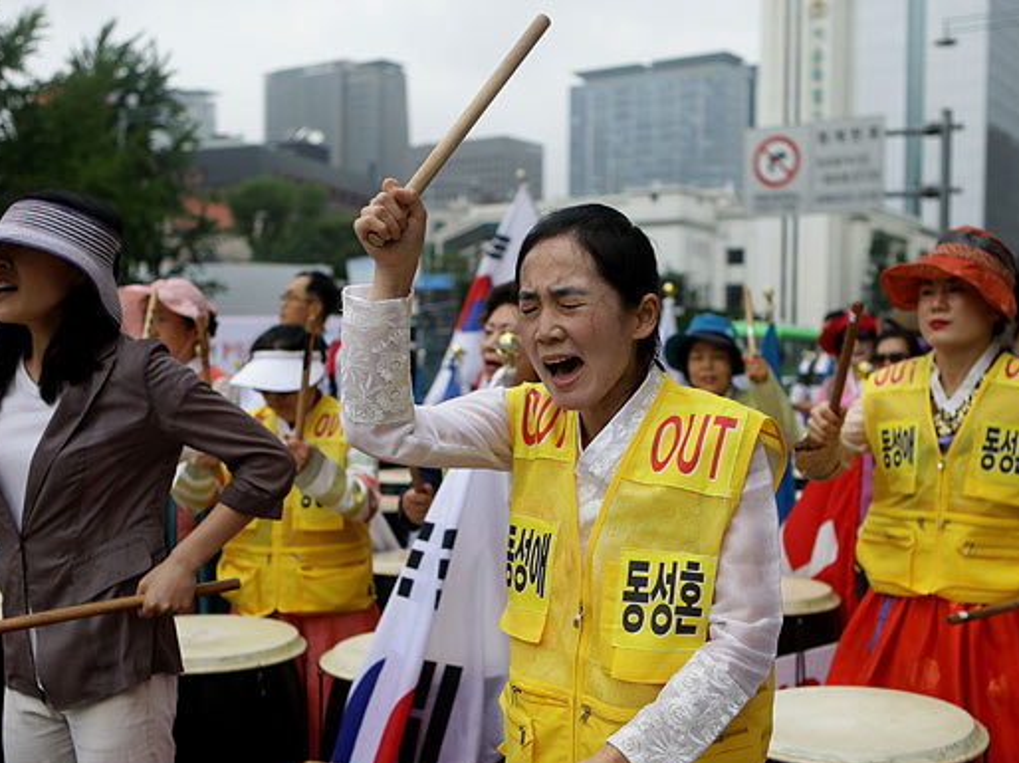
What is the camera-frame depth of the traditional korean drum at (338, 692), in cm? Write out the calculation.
Opposite edges: (364, 633), (320, 756)
Real size across the view ≈ 38.6 cm
Apparent size = √((364 - 320)² + (756 - 633)²) = 131 px
Focal length ≈ 1240 px
Depth = focal length × real size / apparent size = 1240 × 38.6 / 131 = 365.4 cm
